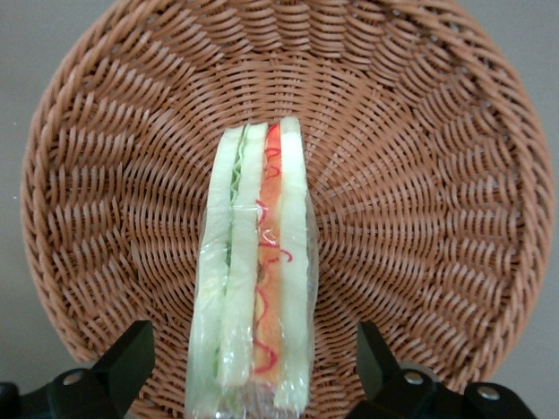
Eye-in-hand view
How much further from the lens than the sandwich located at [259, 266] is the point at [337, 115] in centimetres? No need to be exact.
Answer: Close to 7 cm.
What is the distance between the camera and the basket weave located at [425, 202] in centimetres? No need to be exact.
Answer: Estimated at 22 cm.
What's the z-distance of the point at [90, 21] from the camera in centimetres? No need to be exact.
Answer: It's roughly 23 cm from the lens.
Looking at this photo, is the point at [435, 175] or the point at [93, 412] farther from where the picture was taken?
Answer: The point at [435, 175], I'd say.
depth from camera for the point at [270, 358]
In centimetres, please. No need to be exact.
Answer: Close to 13 cm.
